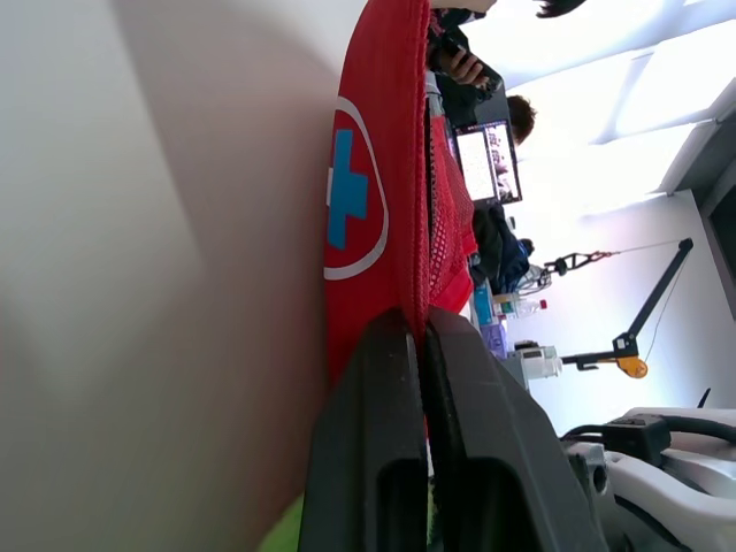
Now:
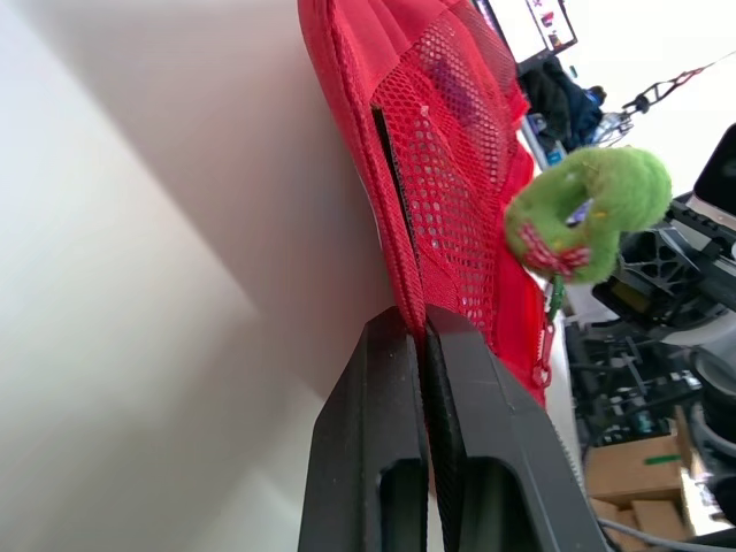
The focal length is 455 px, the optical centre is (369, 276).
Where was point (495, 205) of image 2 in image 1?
hidden
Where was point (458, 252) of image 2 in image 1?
hidden
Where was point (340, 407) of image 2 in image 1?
on the gripper
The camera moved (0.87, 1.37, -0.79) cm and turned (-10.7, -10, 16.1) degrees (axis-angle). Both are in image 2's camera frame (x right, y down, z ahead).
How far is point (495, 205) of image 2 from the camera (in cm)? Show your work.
Same point in image 1: hidden, so can't triangulate
Estimated depth ≈ 18.2 cm
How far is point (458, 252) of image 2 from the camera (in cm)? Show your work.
Same point in image 1: hidden, so can't triangulate
Estimated depth ≈ 13.9 cm
